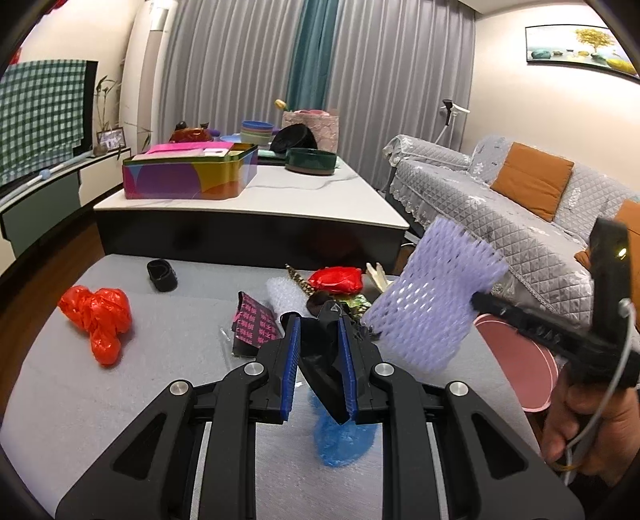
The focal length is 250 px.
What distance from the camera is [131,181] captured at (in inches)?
13.33

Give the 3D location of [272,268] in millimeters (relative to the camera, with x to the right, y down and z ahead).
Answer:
(-81, 12, 412)

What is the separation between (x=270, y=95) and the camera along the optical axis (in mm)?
1726

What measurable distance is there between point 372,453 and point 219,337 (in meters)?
0.22

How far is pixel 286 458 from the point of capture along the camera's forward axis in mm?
166

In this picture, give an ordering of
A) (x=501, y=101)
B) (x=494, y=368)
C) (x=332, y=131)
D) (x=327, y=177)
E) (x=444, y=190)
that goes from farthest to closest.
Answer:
(x=501, y=101) > (x=444, y=190) > (x=332, y=131) > (x=327, y=177) > (x=494, y=368)

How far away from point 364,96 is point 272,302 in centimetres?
218.6

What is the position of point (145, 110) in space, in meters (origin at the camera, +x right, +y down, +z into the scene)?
(-1.344, -1.153, 1.259)

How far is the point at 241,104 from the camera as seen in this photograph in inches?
68.37

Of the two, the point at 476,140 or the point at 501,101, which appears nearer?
the point at 501,101

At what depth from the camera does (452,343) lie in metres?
0.20

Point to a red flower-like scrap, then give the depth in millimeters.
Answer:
[335,280], 350 millimeters

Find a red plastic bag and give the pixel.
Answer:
(98, 316)

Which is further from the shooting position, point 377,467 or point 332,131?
point 332,131

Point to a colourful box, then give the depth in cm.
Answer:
(187, 176), 35.1 cm

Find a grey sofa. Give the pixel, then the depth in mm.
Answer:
(519,231), 615 mm

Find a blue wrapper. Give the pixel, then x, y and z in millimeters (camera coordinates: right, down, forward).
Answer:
[343,435], at (19, 147, 168)

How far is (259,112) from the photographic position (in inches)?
70.79

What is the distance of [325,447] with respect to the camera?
6.54 inches

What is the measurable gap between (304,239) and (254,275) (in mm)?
99

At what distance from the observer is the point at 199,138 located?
17.67 inches

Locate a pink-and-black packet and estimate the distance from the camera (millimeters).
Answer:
(254, 324), 264 millimeters

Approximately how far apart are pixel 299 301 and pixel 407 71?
2410 mm
